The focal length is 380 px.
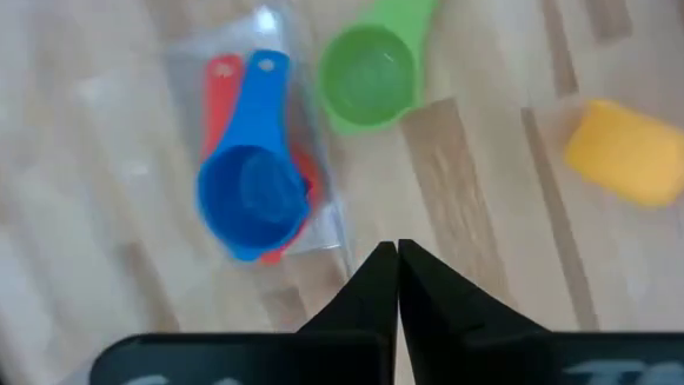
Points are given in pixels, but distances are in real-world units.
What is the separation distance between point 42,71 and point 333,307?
418mm

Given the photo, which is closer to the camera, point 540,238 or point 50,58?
point 540,238

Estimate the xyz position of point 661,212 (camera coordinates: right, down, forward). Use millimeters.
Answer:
(247, 16, 281)

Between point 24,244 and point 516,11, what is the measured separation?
502mm

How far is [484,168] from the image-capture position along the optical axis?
11.84 inches

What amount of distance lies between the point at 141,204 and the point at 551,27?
1.241 feet

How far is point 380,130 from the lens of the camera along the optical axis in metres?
0.310

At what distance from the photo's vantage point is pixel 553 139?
0.287 meters

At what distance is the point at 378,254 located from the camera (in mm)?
92

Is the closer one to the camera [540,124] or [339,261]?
[540,124]

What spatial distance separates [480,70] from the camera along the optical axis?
288 millimetres

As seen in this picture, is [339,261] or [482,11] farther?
[339,261]

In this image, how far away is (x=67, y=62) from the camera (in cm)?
35.0

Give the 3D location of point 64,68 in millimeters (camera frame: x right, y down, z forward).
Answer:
(-251, -112, 352)

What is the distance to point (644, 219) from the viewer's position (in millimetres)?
285

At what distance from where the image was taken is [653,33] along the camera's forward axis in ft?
0.860

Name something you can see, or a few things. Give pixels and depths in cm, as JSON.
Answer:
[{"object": "blue cup", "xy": [252, 193], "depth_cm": 29.8}, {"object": "red cup", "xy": [221, 75], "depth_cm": 27.7}]

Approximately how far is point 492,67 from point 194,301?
33.7 cm
